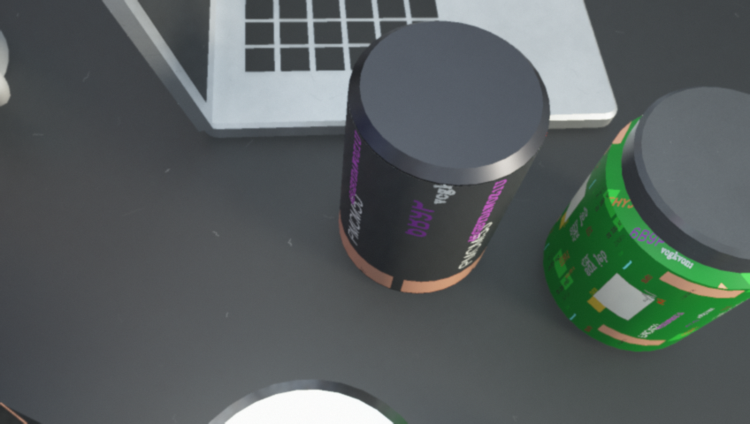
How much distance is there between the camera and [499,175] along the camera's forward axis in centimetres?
22.3

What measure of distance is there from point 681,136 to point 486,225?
78 millimetres

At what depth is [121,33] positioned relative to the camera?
0.375m

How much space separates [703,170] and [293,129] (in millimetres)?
196

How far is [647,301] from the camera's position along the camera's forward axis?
259mm

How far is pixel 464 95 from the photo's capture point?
23.4 centimetres

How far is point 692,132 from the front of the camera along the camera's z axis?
9.48 inches

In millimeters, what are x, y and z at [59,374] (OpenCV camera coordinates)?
(-136, 70, 285)

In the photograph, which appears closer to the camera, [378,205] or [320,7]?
[378,205]

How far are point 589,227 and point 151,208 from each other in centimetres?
20.6

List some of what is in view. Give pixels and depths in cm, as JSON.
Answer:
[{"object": "jar", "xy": [659, 224], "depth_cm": 23.0}]

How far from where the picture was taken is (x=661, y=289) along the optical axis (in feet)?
0.814

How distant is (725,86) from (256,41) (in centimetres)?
27.7

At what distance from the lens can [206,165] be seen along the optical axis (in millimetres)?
339

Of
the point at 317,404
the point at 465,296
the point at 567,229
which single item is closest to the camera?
the point at 317,404

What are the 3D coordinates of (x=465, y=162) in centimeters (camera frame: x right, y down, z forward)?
(3.0, -1.6, 22.1)

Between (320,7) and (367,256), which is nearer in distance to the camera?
(367,256)

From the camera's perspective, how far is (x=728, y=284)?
23.4cm
